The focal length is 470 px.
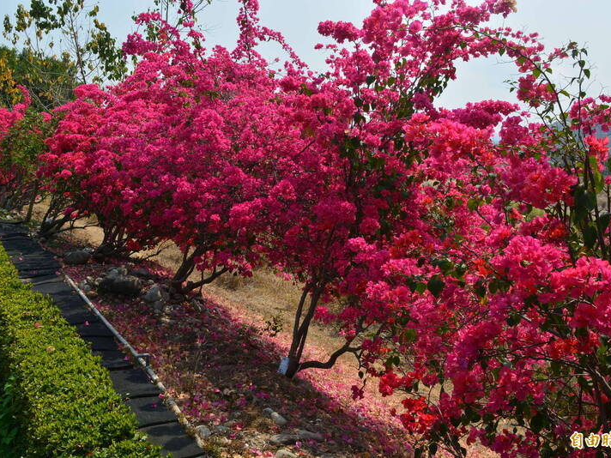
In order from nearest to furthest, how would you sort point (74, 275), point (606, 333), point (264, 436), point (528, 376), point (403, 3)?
1. point (606, 333)
2. point (528, 376)
3. point (264, 436)
4. point (403, 3)
5. point (74, 275)

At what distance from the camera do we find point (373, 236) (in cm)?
580

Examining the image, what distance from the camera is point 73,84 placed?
20416 millimetres

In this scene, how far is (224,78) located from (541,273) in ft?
23.6

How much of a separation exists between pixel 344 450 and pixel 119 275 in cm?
497

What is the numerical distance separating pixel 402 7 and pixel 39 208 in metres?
17.1

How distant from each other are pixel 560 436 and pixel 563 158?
6.48ft

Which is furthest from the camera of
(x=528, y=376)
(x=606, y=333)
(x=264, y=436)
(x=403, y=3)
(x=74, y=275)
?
(x=74, y=275)

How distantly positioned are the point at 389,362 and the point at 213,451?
177 centimetres

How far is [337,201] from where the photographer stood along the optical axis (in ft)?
17.7

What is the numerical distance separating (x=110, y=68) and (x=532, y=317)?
1873 centimetres

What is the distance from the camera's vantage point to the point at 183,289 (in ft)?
29.0

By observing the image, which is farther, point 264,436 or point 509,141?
point 264,436

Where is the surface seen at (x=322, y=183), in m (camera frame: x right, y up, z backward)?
(0.21, 0.59, -6.08)

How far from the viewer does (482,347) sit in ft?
10.1

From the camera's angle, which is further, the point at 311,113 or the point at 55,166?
the point at 55,166

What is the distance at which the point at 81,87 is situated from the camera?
1050 centimetres

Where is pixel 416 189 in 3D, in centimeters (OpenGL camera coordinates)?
(133, 48, -567)

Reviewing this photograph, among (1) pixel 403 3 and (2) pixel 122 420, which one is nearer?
(2) pixel 122 420

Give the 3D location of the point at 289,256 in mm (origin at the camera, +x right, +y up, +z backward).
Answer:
(-220, -387, -6570)

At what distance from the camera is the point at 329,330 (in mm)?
11744

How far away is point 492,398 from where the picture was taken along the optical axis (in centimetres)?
347

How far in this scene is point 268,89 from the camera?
28.9ft
